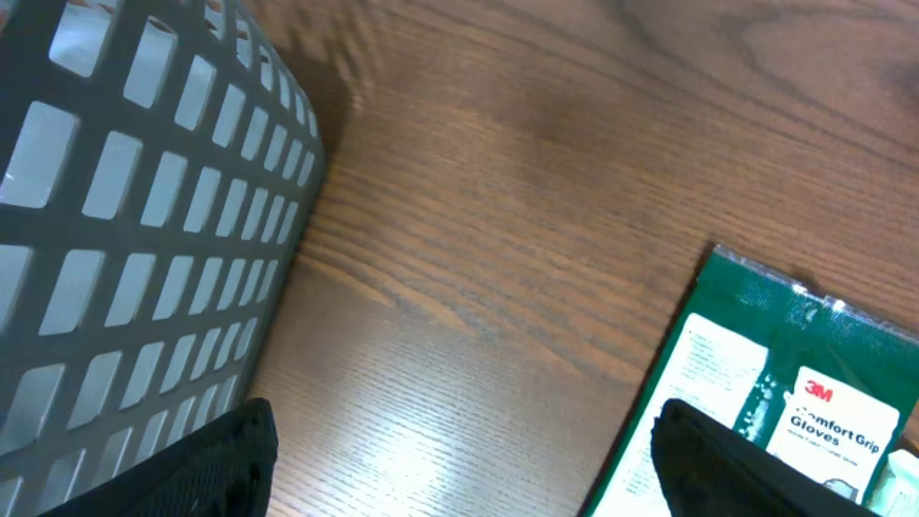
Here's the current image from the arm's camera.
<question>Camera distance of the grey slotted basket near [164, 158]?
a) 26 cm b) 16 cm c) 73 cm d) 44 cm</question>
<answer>b</answer>
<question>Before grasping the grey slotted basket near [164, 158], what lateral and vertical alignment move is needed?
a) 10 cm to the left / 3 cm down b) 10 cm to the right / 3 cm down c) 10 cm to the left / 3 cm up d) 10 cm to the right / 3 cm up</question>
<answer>c</answer>
